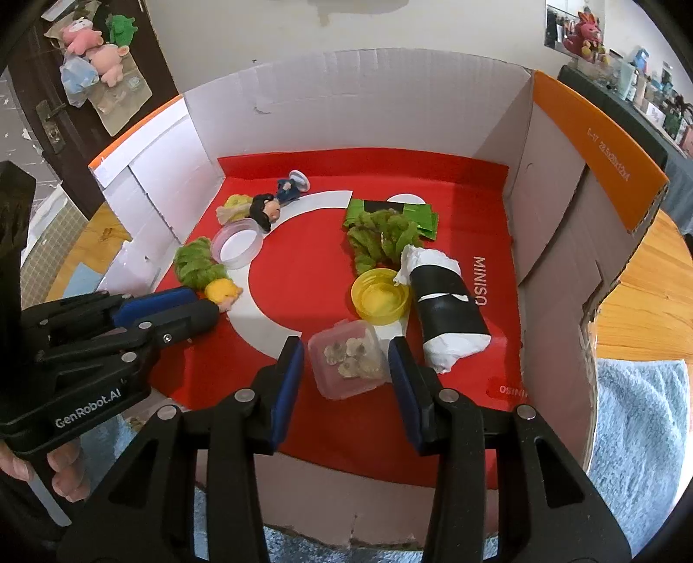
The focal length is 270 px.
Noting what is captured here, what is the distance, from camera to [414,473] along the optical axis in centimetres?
9.0

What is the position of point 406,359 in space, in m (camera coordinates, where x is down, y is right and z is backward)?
(0.032, 0.025, -0.099)

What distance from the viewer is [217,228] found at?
0.206 metres

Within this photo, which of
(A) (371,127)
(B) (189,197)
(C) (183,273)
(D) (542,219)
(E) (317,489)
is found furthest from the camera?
(B) (189,197)

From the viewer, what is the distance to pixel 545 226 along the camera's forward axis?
11.2 cm

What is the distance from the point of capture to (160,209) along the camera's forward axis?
178mm

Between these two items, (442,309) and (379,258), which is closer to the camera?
(442,309)

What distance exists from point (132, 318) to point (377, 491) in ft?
0.520

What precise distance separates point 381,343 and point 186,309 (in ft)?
0.345

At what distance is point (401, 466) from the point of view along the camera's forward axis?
0.093 meters

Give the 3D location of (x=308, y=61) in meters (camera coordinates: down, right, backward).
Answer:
(-0.149, -0.025, -0.140)

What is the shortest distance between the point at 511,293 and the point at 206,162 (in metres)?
0.276

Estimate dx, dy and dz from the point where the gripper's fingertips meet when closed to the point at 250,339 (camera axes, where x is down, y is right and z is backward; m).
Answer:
(-0.001, -0.054, -0.015)

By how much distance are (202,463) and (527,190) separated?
25.8cm

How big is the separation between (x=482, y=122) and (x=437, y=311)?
132 millimetres

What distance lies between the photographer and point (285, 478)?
9.9 cm

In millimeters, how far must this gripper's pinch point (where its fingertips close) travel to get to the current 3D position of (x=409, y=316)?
38

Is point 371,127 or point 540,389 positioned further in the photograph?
point 371,127

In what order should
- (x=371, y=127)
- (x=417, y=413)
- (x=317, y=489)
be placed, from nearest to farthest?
(x=417, y=413)
(x=317, y=489)
(x=371, y=127)

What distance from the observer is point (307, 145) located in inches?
7.77

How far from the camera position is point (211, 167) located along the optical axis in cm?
22.9

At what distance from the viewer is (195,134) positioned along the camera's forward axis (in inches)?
7.78

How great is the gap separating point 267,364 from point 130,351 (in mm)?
73

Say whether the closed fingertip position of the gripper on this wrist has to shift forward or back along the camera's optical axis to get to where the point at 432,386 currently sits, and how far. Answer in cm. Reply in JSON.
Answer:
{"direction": "back", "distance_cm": 4.6}

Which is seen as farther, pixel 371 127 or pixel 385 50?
pixel 371 127

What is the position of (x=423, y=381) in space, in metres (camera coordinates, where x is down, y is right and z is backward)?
(0.037, 0.028, -0.085)

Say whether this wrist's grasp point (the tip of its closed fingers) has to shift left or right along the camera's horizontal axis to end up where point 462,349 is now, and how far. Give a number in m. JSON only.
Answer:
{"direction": "right", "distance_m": 0.048}
